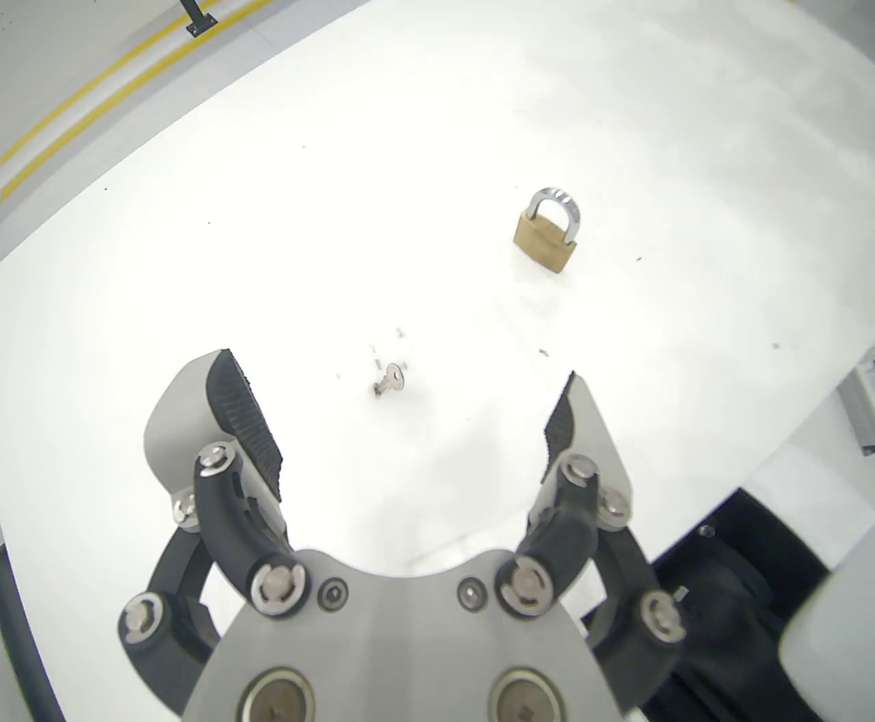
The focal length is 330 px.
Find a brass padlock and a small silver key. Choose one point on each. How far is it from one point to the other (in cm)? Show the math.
Brass padlock: at (539, 236), depth: about 22.6 cm
Small silver key: at (393, 379), depth: about 23.2 cm
Difference across the image: about 14.3 cm
Depth difference = 23.2 - 22.6 = 0.6 cm
Straight-line distance = sqrt(difference across the image^2 + depth difference^2) = sqrt(14.3^2 + 0.6^2) = 14.3 cm
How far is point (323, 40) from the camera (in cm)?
35.2
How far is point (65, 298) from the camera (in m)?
0.30
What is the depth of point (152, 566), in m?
0.22
